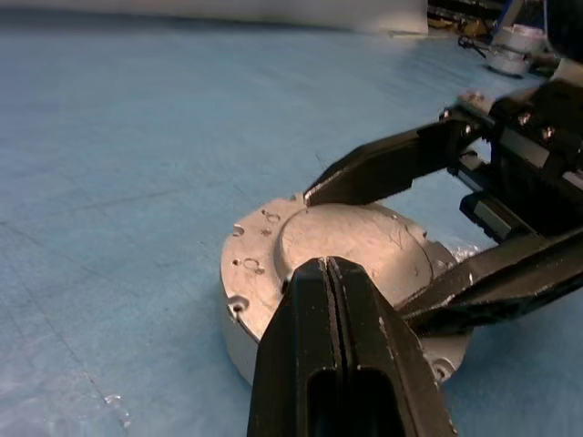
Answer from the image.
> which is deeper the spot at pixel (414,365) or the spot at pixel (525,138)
the spot at pixel (525,138)
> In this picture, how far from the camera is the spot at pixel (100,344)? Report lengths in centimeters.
12.1 cm
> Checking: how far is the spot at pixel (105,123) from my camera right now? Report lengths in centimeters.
23.7 cm
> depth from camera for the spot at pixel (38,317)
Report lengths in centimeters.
12.4 cm
